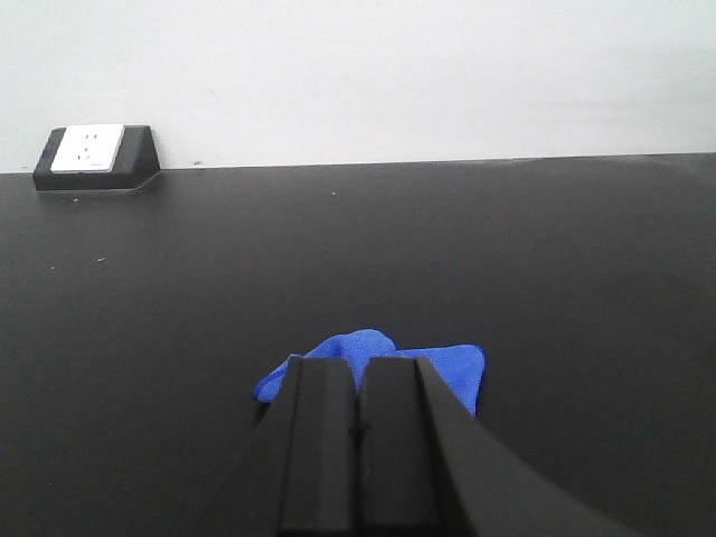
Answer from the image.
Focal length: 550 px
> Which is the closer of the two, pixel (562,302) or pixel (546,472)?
pixel (546,472)
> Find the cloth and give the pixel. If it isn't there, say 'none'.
(453,371)
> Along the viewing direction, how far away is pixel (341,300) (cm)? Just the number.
47.3
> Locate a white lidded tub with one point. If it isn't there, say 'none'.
none
